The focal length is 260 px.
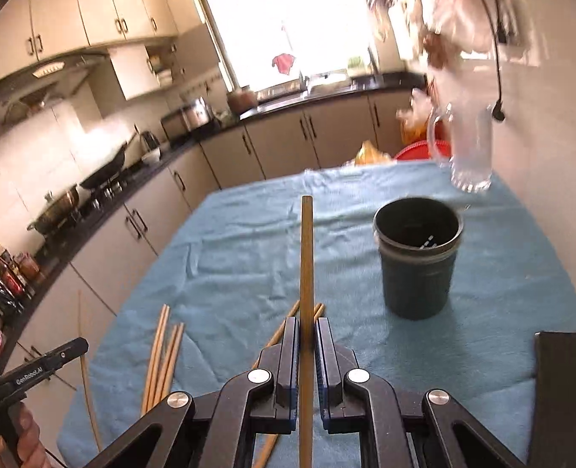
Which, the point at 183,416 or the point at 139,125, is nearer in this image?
the point at 183,416

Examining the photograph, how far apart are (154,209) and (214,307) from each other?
1.085 m

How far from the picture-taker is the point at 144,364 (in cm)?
28.7

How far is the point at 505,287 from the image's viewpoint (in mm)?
214

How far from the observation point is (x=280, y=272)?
357 millimetres

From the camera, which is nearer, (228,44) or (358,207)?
(358,207)

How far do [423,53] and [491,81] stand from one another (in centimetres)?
40.8

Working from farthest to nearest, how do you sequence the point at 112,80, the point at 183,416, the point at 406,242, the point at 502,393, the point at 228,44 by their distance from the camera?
the point at 228,44, the point at 112,80, the point at 406,242, the point at 502,393, the point at 183,416

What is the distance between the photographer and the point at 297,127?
56.06 inches

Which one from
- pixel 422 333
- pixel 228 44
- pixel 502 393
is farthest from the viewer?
pixel 228 44

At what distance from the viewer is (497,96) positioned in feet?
1.419

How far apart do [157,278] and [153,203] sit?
925mm

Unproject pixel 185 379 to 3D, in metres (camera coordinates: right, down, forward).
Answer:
(-0.123, 0.167, 0.254)

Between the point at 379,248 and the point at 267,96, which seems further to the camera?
the point at 267,96

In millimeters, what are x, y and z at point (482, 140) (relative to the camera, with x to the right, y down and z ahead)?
(313, -163, 320)

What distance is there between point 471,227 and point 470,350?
195 millimetres

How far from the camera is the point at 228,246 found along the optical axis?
452 mm

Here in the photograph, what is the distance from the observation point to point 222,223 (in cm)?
53.1

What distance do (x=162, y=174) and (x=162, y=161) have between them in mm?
127

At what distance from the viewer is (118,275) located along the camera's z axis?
96.5cm

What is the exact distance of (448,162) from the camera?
16.21 inches

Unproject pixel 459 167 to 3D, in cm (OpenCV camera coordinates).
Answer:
(29.9, -12.5, 37.8)

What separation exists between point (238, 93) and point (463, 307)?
74.95 inches
